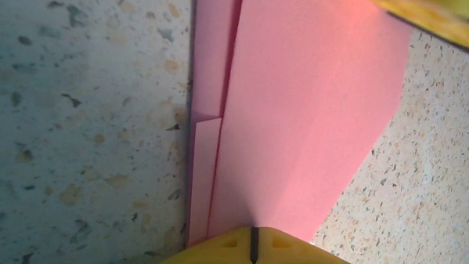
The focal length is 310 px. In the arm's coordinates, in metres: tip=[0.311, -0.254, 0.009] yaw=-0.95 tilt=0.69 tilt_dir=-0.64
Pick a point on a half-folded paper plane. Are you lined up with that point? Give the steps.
Half-folded paper plane: pixel (305, 101)
Going straight down, the gripper lands at: (249, 239)
Offset right in the image ~ 0.021 m
Offset up in the image ~ 0.041 m
Image right, in the arm's axes = (cos(yaw), sin(yaw)) = (cos(-0.95), sin(-0.95)) = (0.582, -0.813)
Image up, in the arm's axes = (-sin(yaw), cos(yaw)) = (0.813, 0.582)
Move = offset right * image right + offset up * image up = 0.021 * (0.582, -0.813) + 0.041 * (0.813, 0.582) = (0.046, 0.007) m
Target = tip + move = (0.311, -0.254) + (0.046, 0.007) = (0.357, -0.247) m
Length of the move = sqrt(0.046**2 + 0.007**2) = 0.047 m
Lined up (within 0.02 m)? 0.047 >= 0.02, so no
